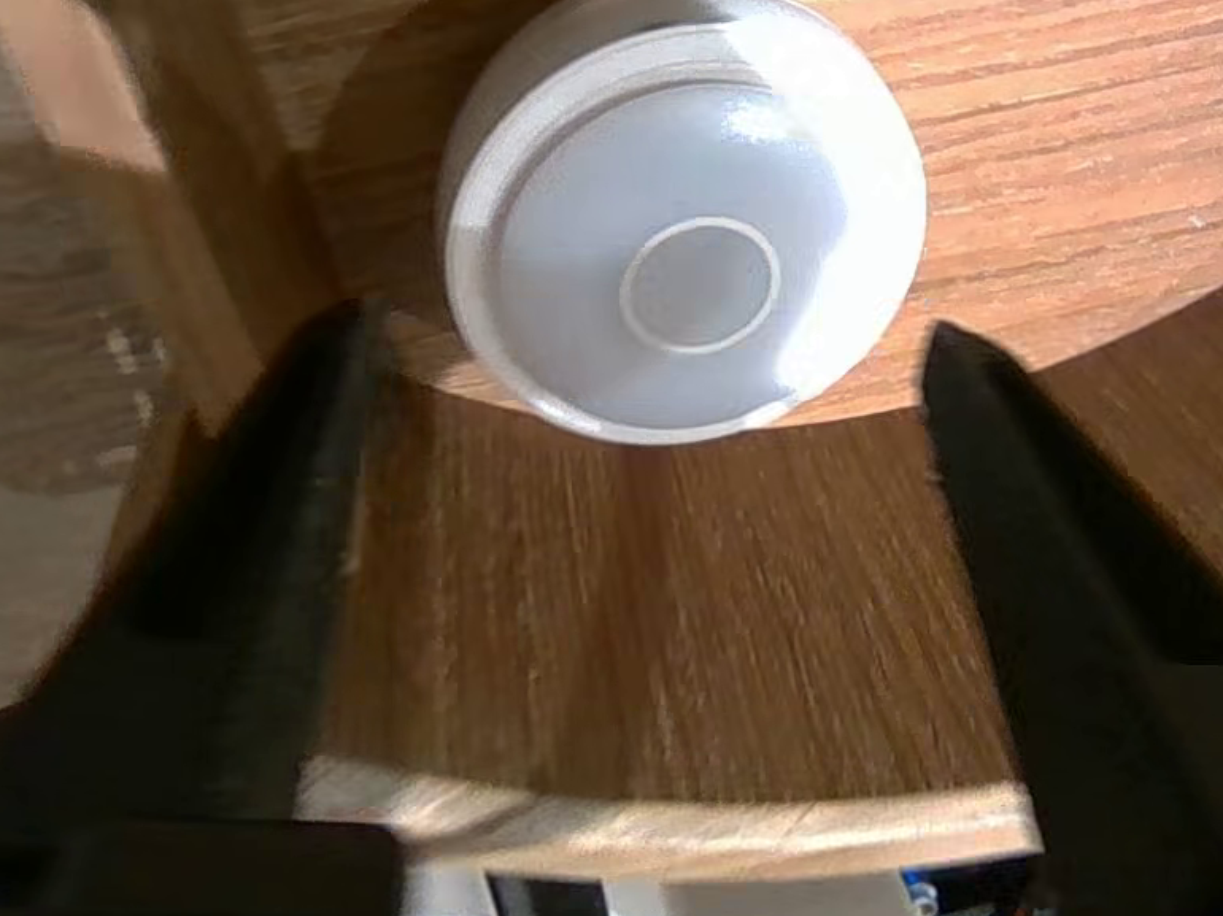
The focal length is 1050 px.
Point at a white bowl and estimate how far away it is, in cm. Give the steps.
Position in the image: (685, 197)
Opposite edges: (504, 381), (847, 38)
Size in the image = √((847 - 504)² + (381 - 38)²) = 485 px
Physical size ≈ 7.6 cm
Distance = focal length · physical size / size in the image = 1050 · 7.6 / 485 = 16.5 cm
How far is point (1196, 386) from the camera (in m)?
0.233
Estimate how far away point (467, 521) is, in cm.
21.5
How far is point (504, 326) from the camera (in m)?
0.170
